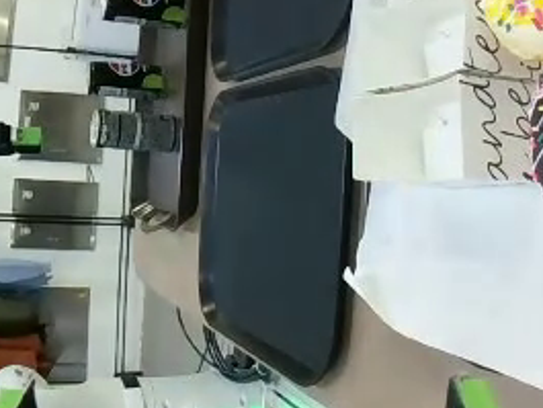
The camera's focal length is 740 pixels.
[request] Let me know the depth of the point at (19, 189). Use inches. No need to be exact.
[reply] roughly 146 in
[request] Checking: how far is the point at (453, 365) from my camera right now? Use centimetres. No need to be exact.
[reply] roughly 44 cm
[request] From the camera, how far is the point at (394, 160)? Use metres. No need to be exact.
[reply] roughly 0.41 m
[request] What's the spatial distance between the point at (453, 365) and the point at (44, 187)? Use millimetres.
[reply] roughly 3556 mm
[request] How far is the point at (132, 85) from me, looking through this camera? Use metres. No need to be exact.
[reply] roughly 1.04 m
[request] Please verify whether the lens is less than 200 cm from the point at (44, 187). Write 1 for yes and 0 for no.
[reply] 0
